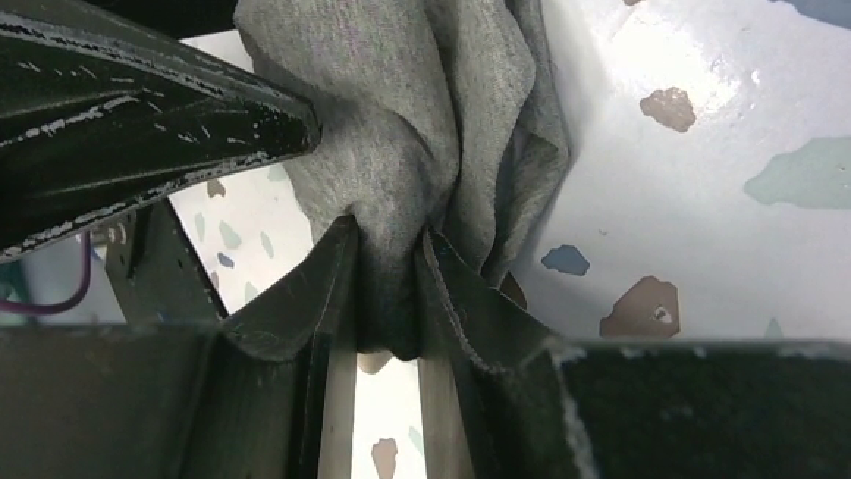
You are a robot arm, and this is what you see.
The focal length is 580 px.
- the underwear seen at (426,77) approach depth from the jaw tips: 1.2 centimeters
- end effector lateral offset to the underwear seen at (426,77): Right 0.9 centimeters
